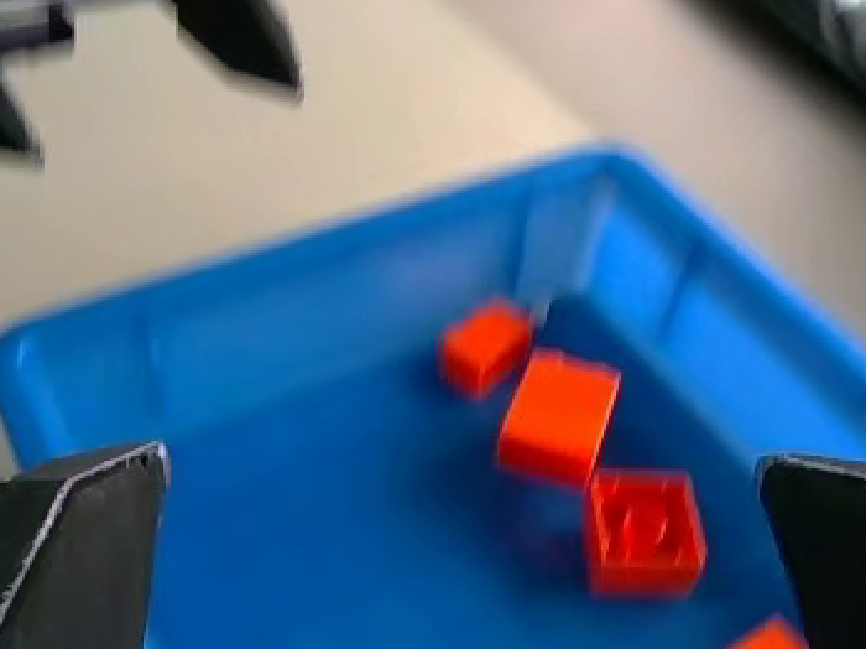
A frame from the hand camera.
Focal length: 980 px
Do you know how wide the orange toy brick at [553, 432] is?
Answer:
About 0.030m
